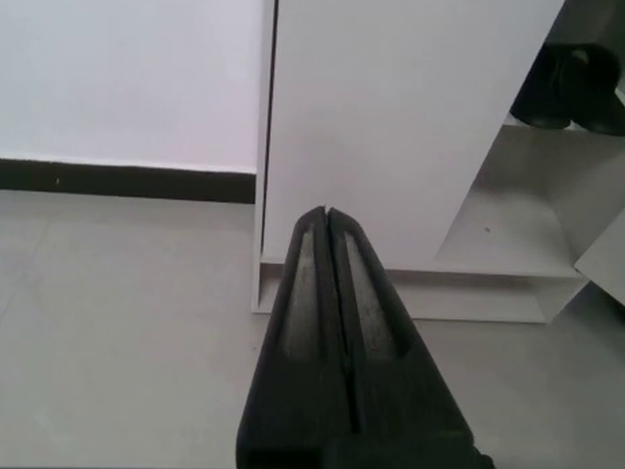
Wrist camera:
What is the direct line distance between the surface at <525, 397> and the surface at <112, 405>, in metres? Estimated: 0.543 metres.
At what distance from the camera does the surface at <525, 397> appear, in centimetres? About 61.0 centimetres from the camera.
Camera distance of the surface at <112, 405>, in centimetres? Maybe 51.6 centimetres.
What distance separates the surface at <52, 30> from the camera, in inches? Its depth is about 21.9 inches.
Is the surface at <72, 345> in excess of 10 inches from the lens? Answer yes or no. yes
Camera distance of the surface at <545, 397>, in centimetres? Roughly 61.5 centimetres.
